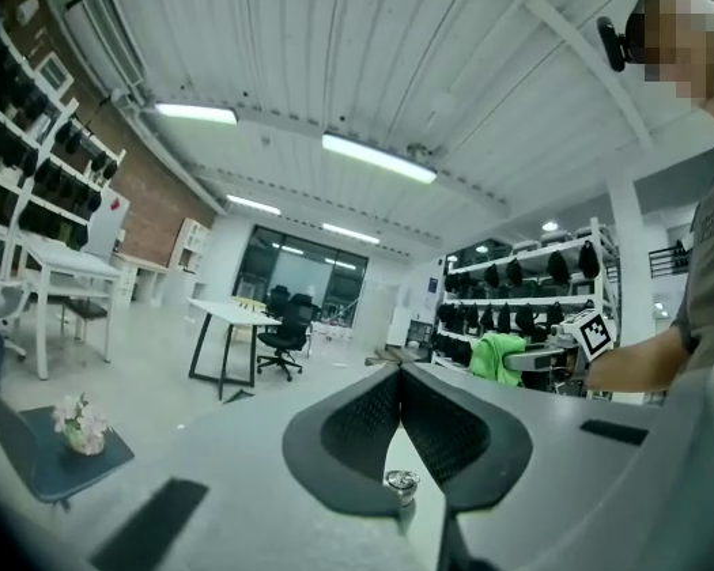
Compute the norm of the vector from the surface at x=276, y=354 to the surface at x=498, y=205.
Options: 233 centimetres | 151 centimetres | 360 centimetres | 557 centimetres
360 centimetres
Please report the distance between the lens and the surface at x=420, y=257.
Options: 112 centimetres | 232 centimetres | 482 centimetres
482 centimetres
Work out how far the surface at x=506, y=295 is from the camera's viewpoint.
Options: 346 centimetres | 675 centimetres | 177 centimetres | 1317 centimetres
177 centimetres
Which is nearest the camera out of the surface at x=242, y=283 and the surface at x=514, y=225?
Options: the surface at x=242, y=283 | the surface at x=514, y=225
the surface at x=514, y=225
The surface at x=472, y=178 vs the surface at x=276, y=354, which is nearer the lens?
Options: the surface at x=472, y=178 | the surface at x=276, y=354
the surface at x=472, y=178
